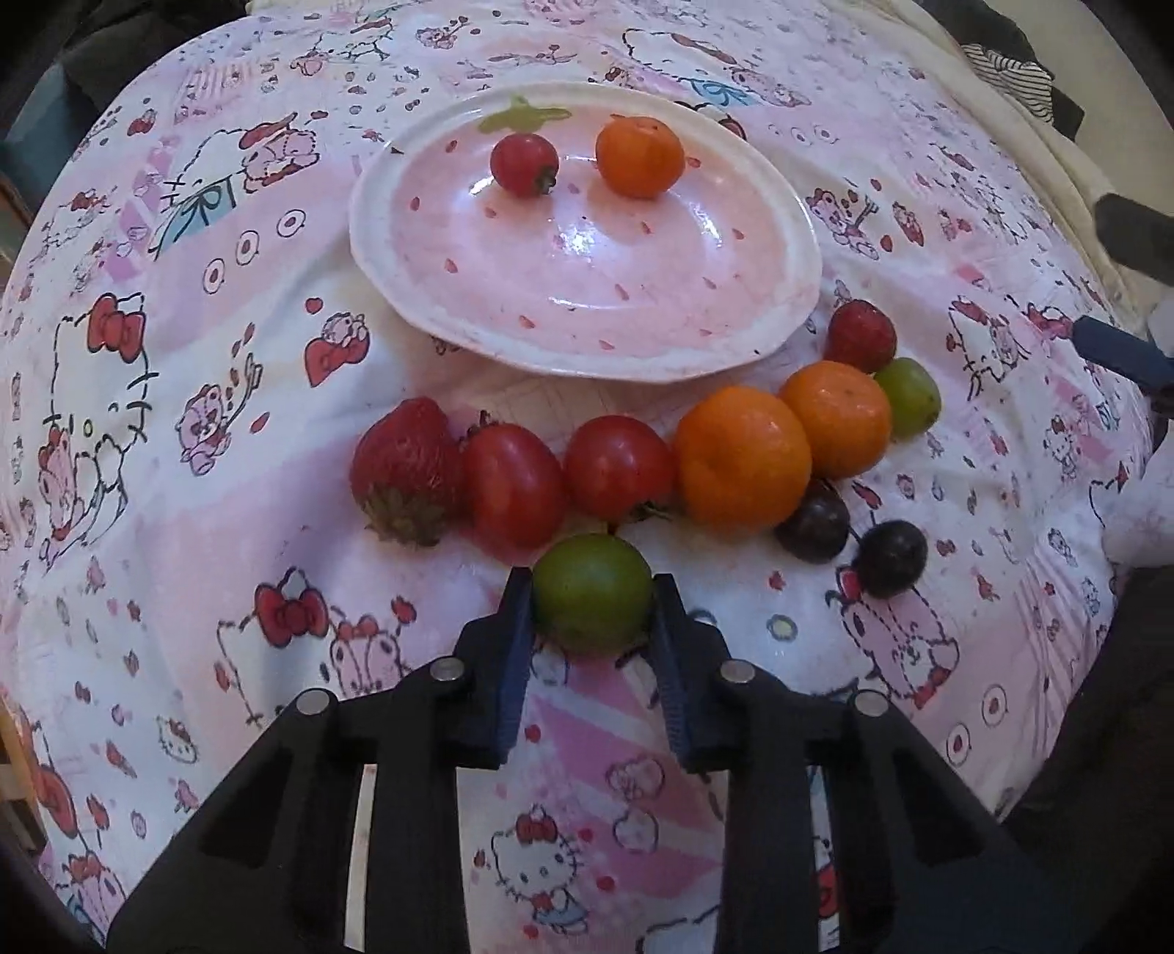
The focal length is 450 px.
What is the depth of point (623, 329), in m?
0.159
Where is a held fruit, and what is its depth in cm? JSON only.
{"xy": [591, 593], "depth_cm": 10.4}
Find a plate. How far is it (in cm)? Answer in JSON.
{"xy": [778, 242], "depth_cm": 17.1}
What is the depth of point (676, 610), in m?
0.100
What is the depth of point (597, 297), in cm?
16.5
